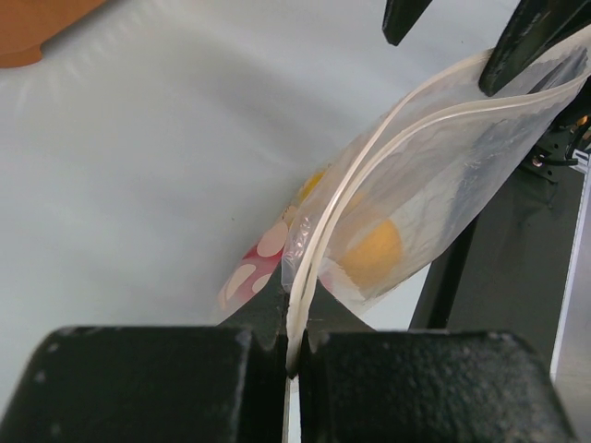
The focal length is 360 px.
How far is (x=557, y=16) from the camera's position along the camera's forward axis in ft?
0.422

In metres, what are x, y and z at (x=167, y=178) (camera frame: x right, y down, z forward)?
(-0.118, -0.038, 0.334)

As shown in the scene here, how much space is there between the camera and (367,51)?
1.386 feet

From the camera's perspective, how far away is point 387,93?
0.411 m

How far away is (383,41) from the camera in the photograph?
432mm

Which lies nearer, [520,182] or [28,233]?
[28,233]

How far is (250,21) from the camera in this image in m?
0.401

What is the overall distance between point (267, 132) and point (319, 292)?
28.7cm

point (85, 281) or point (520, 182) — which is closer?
point (85, 281)

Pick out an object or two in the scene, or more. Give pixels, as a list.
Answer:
- pale zip strip [365,148]

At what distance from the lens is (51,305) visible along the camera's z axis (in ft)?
0.937

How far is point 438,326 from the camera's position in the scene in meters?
0.347

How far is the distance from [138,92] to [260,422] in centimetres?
36.7

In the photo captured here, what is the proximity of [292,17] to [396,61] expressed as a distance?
0.132m

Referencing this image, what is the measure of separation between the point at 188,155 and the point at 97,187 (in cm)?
8.5

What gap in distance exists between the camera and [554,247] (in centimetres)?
39.4

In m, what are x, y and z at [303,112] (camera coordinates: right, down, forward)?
(0.008, -0.113, 0.383)

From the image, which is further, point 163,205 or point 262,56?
point 262,56
